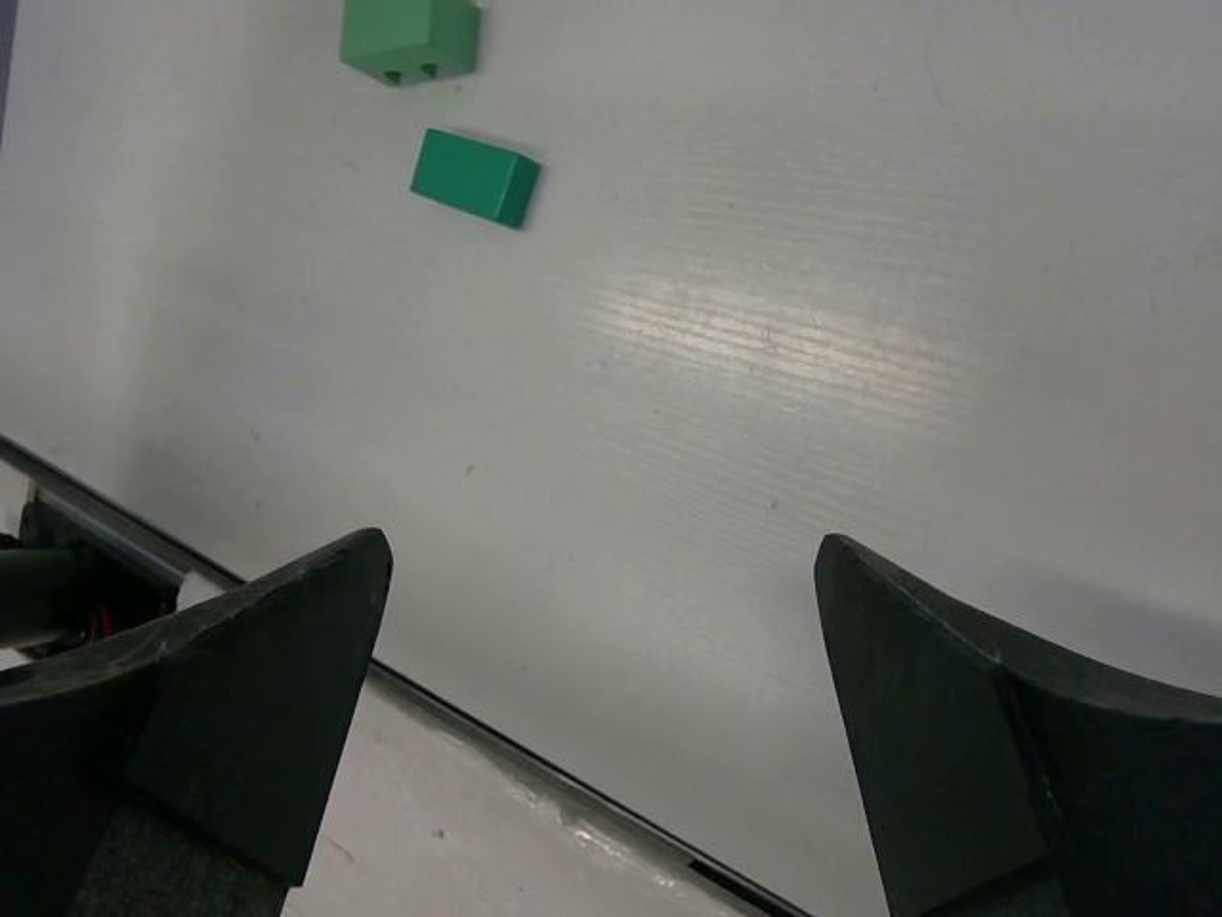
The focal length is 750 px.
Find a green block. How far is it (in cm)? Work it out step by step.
Pixel: (464, 172)
Endpoints: (464, 209), (486, 144)
Apparent span = sqrt((486 - 464)**2 + (209 - 144)**2) = 69 px
Physical span ~ 2.9 cm
Depth = focal length * physical span / apparent span = 750 * 2.9 / 69 = 31.5 cm
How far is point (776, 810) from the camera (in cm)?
26.9
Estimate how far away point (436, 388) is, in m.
0.356
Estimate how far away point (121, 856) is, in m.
0.074
